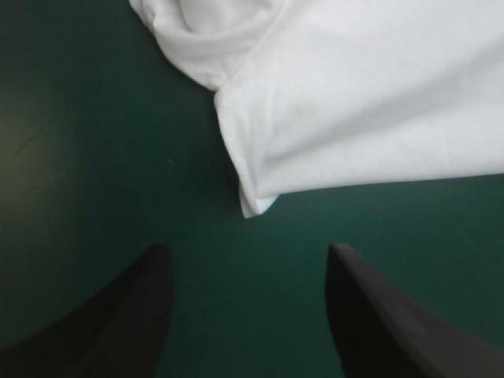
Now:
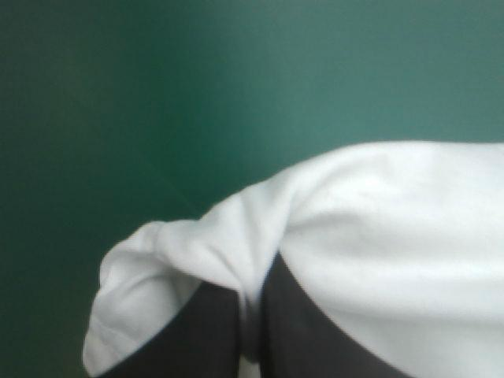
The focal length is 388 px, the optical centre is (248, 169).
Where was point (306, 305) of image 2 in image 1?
on the gripper
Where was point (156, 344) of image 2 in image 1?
on the gripper
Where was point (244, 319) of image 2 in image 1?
on the gripper
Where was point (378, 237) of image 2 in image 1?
out of view
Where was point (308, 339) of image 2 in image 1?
on the gripper
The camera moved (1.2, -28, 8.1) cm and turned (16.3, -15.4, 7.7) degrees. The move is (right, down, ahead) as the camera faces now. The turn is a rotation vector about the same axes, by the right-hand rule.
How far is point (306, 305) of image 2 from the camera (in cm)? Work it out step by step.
In image 1: it moves with the camera, so can't triangulate
Depth ≈ 8.2 cm
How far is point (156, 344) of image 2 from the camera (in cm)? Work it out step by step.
In image 1: it moves with the camera, so can't triangulate
Depth ≈ 6.8 cm
